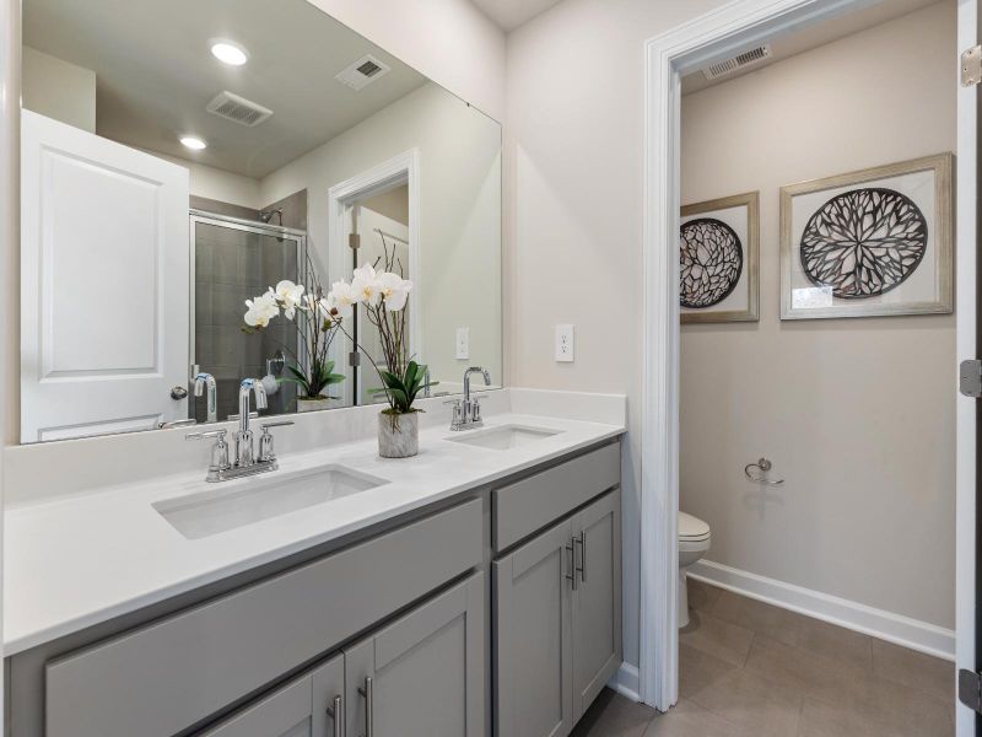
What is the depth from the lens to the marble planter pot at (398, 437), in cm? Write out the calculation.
Edge pixels: (398, 413), (398, 458)
Physical size parallel to the image plane ≈ 11.9 cm
Size in the image = 458 - 413 = 45 px
Focal length ≈ 490 px
Depth = focal length × physical size / size in the image = 490 × 11.9 / 45 = 129.6 cm
